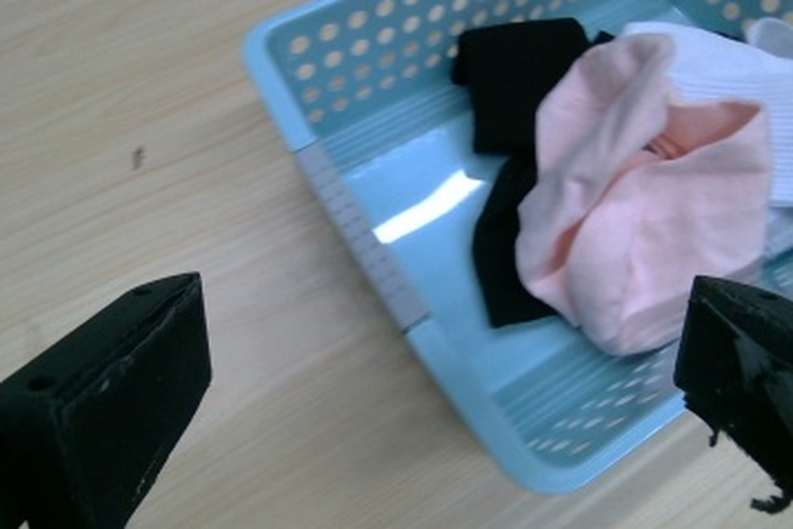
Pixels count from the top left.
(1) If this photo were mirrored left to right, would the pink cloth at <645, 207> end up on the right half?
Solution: no
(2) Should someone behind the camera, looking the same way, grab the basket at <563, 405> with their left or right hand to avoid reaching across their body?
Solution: right
